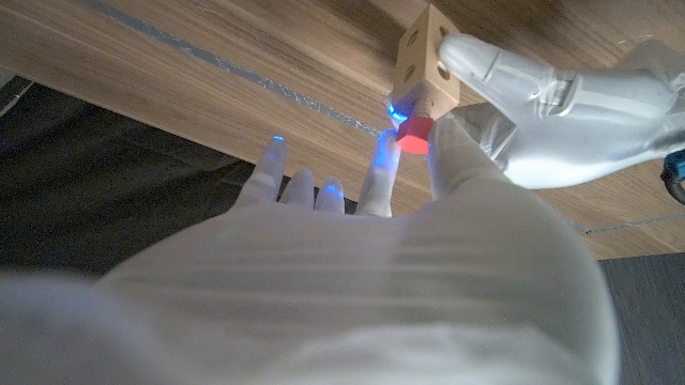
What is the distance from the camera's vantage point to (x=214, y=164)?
1.768ft

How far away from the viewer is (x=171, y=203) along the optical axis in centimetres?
48.8

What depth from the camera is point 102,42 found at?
338mm

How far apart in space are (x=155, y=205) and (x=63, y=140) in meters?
0.19

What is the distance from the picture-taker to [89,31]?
12.82 inches

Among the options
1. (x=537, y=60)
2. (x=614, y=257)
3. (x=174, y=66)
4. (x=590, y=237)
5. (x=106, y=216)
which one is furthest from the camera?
(x=614, y=257)

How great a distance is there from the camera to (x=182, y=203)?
496 mm

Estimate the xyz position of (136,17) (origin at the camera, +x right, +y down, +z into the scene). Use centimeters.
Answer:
(-26.3, -21.1, 29.7)

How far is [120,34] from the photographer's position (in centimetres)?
32.1

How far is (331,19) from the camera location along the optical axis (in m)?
0.26

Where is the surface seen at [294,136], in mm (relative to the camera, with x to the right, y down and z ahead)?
(-98, -111, 445)

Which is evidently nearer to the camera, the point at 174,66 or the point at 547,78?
the point at 547,78

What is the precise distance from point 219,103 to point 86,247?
0.33 m

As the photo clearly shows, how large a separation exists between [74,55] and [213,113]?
0.20 m

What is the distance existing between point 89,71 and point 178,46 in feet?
0.68

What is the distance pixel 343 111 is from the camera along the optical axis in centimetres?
37.0

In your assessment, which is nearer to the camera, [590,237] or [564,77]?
[564,77]
